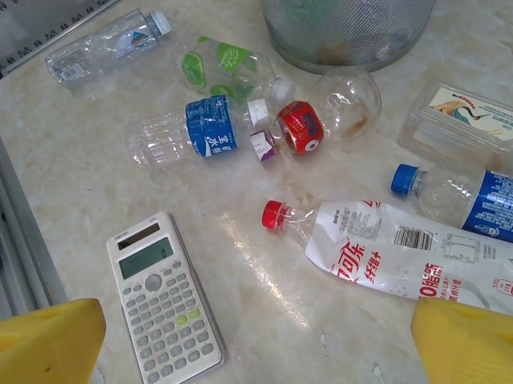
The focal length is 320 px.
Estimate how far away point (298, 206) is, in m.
0.343
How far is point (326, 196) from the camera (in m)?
0.342
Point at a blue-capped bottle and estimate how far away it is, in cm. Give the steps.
Pixel: (469, 199)
Endpoints: (448, 224), (464, 167)
Span in pixels = sqrt((464 - 448)**2 + (224 - 167)**2) = 59 px
Real span ~ 5.4 cm
Distance from the camera = focal length * real span / span in pixels = 320 * 5.4 / 59 = 29.3 cm
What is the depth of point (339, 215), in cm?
29.8
